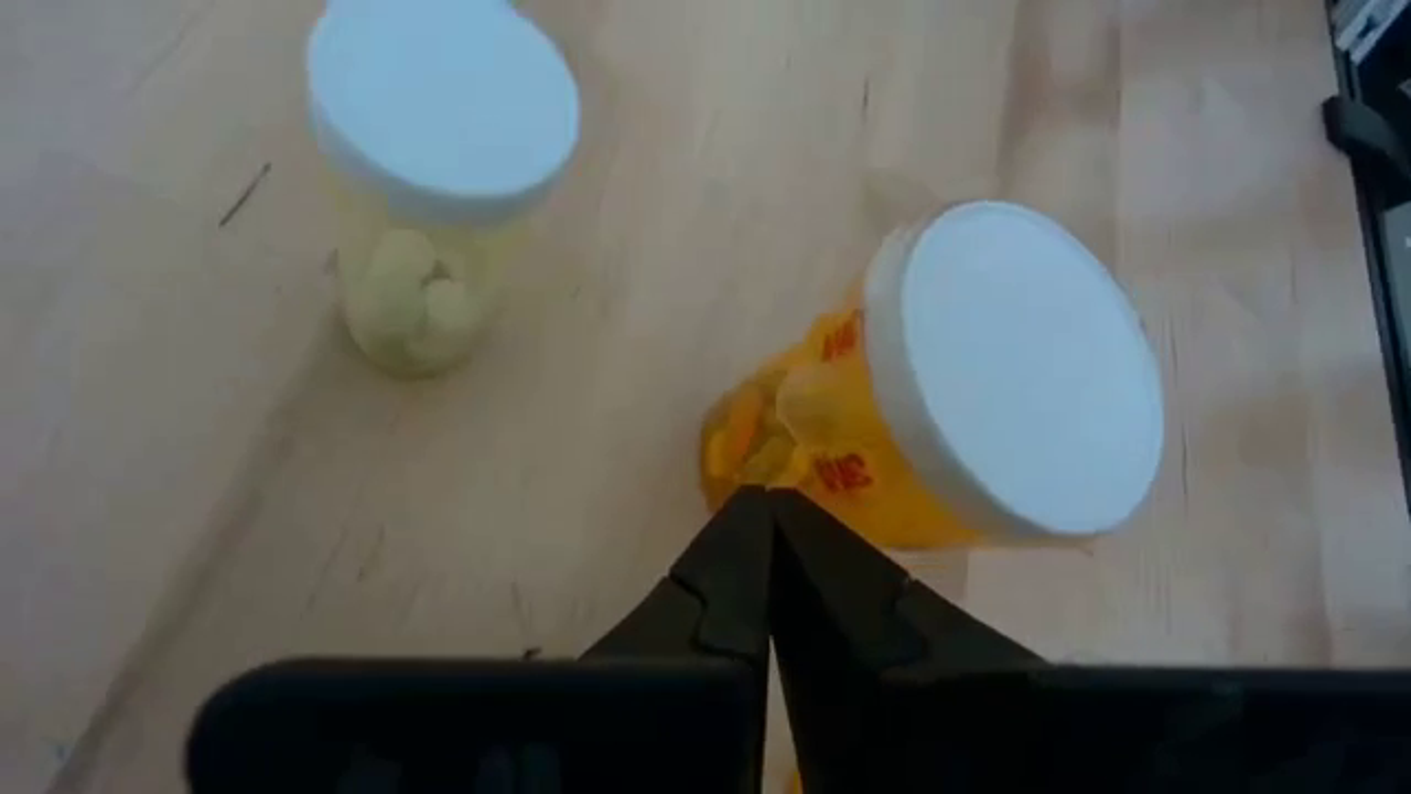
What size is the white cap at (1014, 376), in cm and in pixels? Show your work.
Real size ≈ 4.3 cm
Endpoints: (940, 216), (1087, 535)
Apparent size = √((1087 − 940)² + (535 − 216)²) = 351 px
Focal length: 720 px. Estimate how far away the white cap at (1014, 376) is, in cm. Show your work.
Depth = focal length × real size / apparent size = 720 × 4.3 / 351 = 8.8 cm
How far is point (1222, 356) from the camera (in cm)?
23.2
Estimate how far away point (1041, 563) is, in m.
0.173
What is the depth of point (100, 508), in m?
0.100
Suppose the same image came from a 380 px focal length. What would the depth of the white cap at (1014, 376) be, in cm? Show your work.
Depth = focal length × real size / apparent size = 380 × 4.3 / 351 = 4.7 cm
